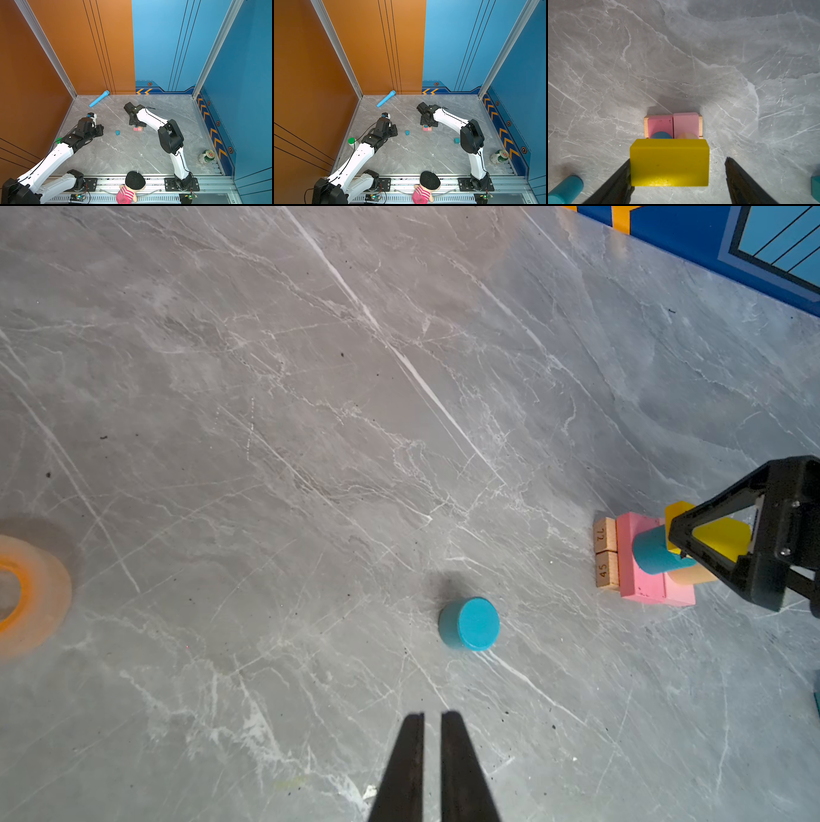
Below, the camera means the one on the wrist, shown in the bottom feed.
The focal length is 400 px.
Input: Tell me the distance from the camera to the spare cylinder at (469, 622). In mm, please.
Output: 235mm
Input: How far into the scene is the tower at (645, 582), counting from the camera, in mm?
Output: 282mm
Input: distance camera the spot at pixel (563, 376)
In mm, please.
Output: 359mm
